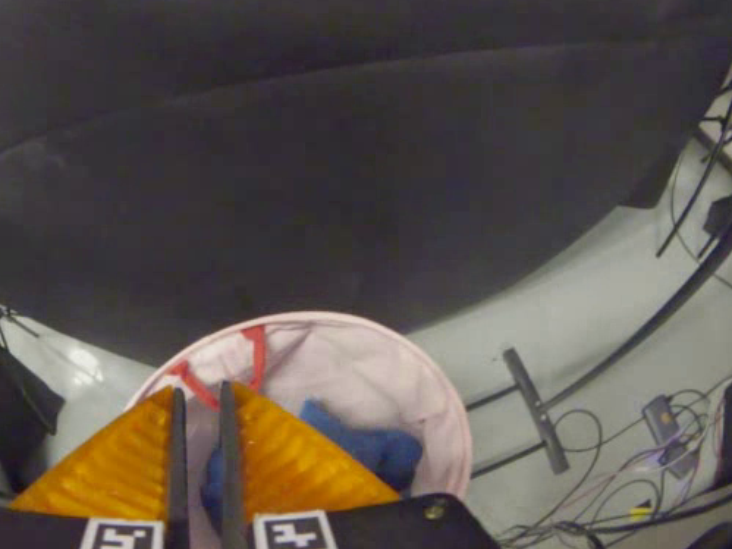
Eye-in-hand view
**What's the distance to pixel (515,482) from the camera position in inches? Answer in JSON.**
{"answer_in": 37.2}

**What depth would a depth sensor at the camera report for pixel (324,3) in inches? Answer in JSON.**
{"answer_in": 14.6}

**Could you estimate how far pixel (299,194) is from the camera in inches? Answer in JSON.**
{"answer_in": 21.9}

**Give me the depth of pixel (75,237). (in inches) Answer in JSON.**
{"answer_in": 20.5}

**Depth to pixel (59,173), please. (in inches) Answer in JSON.**
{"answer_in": 17.3}

**i need the depth for pixel (448,220)
(in inches) Answer in JSON.**
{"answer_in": 26.0}

**Is distance camera to pixel (531,217) smaller than 35 inches? Answer in JSON.**
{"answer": true}

